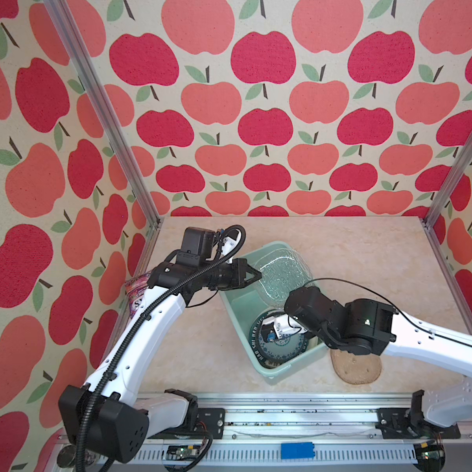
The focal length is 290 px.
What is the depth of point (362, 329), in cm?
44.9
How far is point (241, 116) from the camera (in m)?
0.948
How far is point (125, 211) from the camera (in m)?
1.071
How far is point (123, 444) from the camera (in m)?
0.398
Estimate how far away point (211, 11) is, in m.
0.741
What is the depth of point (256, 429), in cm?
74.9
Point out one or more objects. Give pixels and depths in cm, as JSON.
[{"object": "blue block on rail", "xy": [288, 450], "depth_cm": 70.5}]
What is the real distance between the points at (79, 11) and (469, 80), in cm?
108.6
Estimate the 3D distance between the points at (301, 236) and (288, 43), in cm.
65.4
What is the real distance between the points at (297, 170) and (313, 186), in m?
0.099
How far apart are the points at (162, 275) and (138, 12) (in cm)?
69.9
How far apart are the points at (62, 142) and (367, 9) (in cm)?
85.8
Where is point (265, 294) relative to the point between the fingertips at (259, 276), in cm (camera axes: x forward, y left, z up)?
-2.3, -1.5, -4.4
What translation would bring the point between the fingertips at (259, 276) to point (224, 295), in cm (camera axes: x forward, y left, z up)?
4.3, 9.9, -5.6
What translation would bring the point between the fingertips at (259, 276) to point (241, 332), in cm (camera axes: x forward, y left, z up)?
-2.3, 4.5, -13.7
